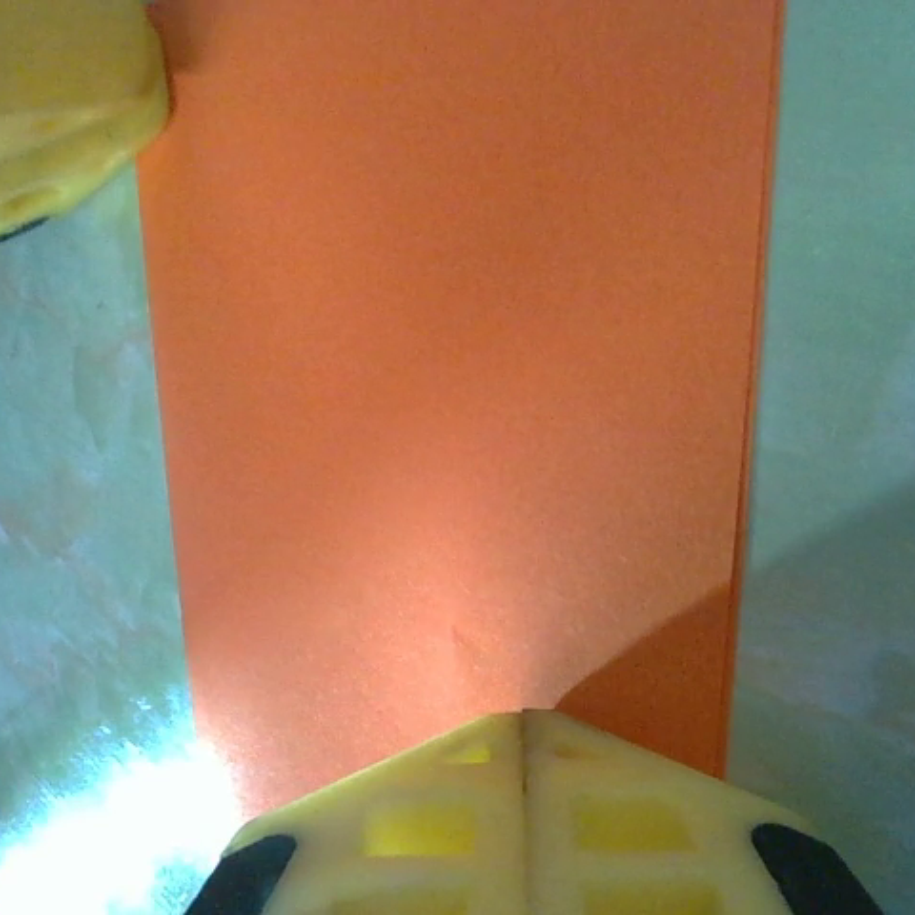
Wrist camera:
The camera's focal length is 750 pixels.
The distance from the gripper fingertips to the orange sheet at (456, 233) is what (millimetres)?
About 63 millimeters.
